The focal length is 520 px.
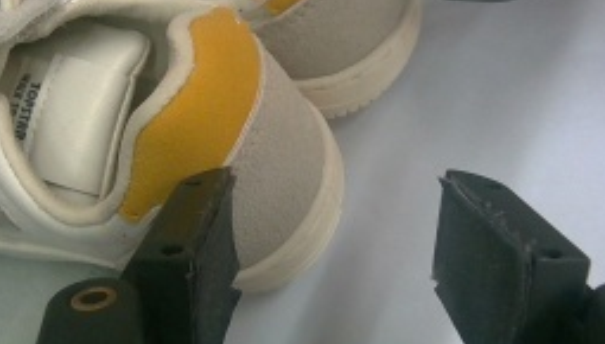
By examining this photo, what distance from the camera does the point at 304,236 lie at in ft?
0.447

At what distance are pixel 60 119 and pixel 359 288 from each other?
96mm

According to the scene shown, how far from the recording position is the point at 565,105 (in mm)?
172

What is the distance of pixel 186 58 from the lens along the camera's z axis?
10.7 cm

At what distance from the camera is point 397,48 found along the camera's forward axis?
153 millimetres

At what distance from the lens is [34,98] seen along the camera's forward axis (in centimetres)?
11.9

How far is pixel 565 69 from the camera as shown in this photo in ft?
0.579

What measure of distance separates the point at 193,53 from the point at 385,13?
0.195 feet

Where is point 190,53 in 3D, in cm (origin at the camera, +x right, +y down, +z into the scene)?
(-2.3, -2.5, 10.7)

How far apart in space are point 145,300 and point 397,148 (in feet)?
0.389

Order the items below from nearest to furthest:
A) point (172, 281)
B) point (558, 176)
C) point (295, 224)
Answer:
point (172, 281) → point (295, 224) → point (558, 176)

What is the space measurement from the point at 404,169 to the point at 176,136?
0.088 m

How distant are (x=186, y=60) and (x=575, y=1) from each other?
14.9 centimetres

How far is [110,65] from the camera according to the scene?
4.68 inches

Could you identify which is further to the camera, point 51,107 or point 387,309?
point 387,309

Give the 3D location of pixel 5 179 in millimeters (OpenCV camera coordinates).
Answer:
(-67, 2, 113)

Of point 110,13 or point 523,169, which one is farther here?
point 523,169

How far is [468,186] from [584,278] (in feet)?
0.088

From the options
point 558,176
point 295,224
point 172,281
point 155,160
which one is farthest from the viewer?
point 558,176

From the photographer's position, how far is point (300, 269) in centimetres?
15.0

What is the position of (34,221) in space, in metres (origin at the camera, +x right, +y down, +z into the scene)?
(-0.063, 0.012, 0.118)

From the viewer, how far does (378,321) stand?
0.153 meters
